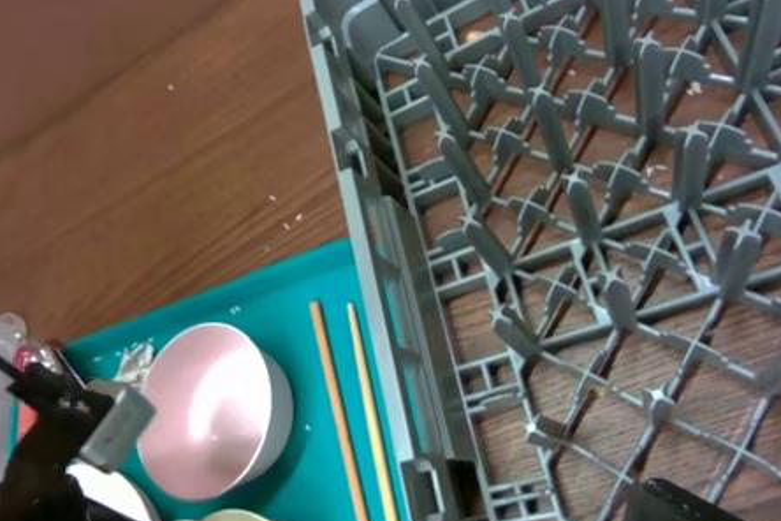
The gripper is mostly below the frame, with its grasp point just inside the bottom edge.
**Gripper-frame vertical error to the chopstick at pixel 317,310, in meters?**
0.110 m down

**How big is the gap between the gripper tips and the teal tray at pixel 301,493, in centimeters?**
About 31.2 cm

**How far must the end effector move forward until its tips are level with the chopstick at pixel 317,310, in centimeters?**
About 30.6 cm

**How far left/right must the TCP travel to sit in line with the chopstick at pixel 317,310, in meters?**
0.031 m left

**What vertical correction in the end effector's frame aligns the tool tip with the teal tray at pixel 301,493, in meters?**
0.211 m down

